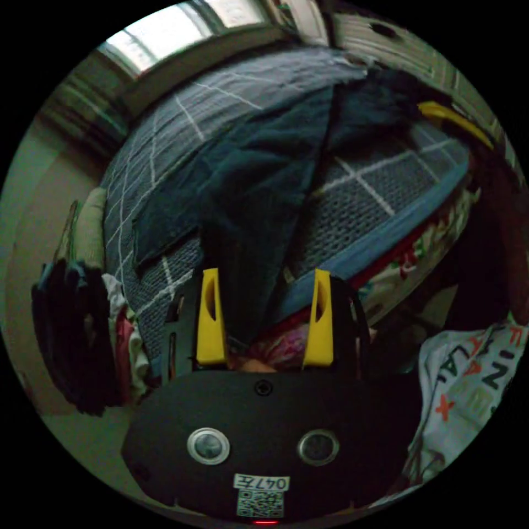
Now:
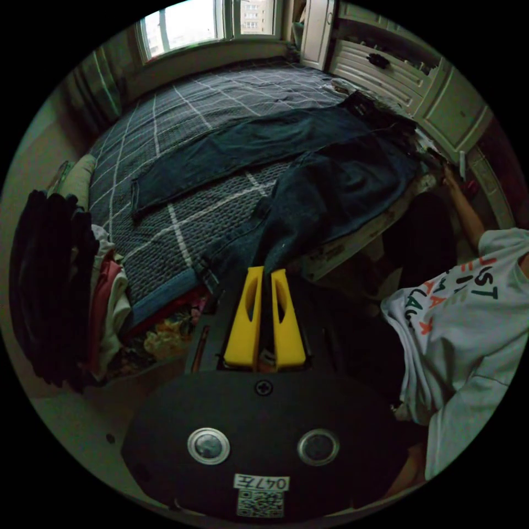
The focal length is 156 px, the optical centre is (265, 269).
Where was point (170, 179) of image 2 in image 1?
[162, 222]
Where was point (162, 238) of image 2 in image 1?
[161, 302]
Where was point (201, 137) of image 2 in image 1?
[192, 155]
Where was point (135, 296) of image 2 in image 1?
[151, 353]
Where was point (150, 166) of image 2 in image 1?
[146, 202]
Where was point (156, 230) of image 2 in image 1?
[155, 290]
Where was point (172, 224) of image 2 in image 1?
[168, 285]
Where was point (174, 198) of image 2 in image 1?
[166, 249]
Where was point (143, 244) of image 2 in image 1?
[148, 303]
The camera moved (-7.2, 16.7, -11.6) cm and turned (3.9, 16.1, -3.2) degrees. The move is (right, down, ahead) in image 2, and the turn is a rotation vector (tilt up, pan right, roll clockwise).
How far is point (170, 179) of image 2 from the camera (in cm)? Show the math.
In image 1: (162, 222)
Lens distortion: too large to triangulate
Depth ≈ 41.2 cm
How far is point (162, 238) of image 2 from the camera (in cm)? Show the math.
In image 1: (161, 302)
Lens distortion: too large to triangulate
Depth ≈ 35.8 cm
